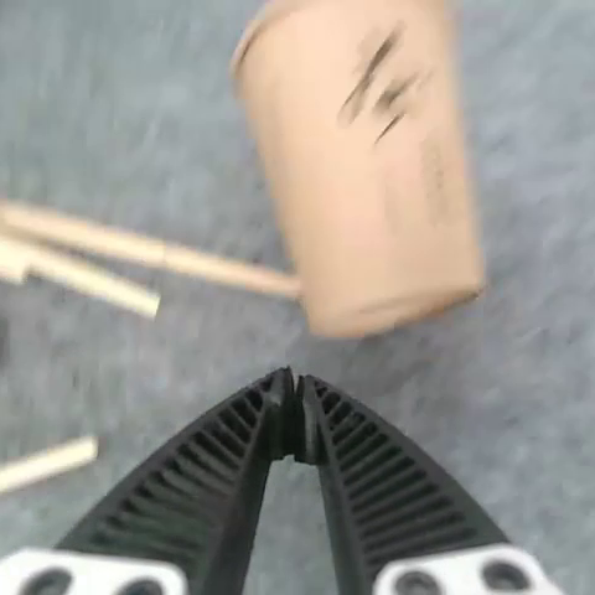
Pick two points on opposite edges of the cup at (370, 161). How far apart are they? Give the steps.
Real size: about 5.7 cm
Endpoints: (266, 174), (464, 151)
Apparent size = sqrt((464 - 266)^2 + (174 - 151)^2) = 199 px
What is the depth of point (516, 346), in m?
0.199
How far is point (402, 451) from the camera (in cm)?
10.1
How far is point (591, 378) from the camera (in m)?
0.201
